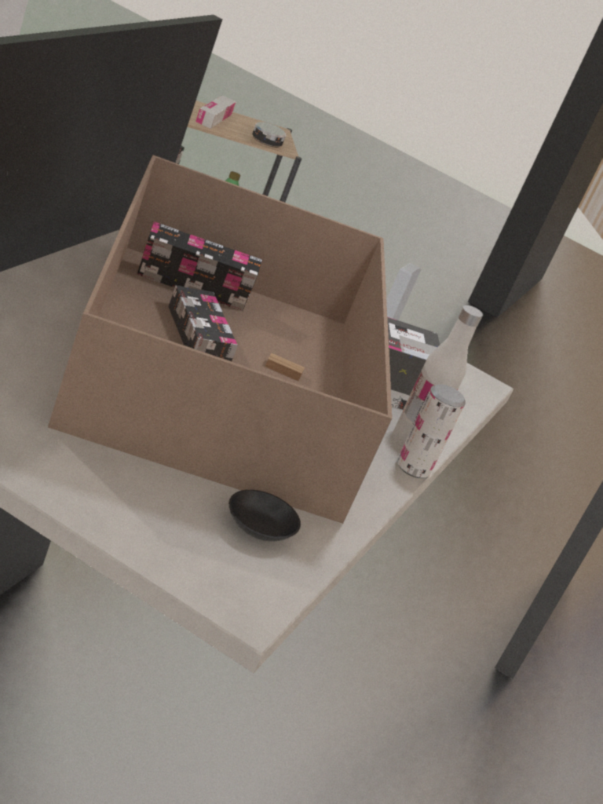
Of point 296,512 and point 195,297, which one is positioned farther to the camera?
point 195,297

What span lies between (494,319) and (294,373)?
3.178m

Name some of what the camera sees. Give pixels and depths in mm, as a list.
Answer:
- bottle [440,370]: 1829 mm
- box [199,265]: 2020 mm

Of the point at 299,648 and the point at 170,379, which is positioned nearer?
the point at 170,379

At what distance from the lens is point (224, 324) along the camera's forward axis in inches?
75.84

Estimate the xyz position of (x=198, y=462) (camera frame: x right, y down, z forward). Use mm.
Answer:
(-132, 78, 1627)

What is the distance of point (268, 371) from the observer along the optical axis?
76.24 inches

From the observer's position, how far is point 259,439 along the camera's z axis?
160.6 cm

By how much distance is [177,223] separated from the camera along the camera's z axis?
2.103m

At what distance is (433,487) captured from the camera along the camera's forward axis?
3738 millimetres

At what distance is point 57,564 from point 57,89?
1285 mm

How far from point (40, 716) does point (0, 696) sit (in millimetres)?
88

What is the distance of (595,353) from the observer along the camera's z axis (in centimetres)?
508.5

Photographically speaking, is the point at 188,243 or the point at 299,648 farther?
the point at 299,648

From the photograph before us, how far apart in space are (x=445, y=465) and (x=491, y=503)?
6.181 ft

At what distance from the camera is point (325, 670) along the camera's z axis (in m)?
2.877

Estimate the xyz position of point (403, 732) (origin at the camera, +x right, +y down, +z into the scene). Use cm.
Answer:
(22.5, 72.6, 279.4)

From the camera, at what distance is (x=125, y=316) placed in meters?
1.922
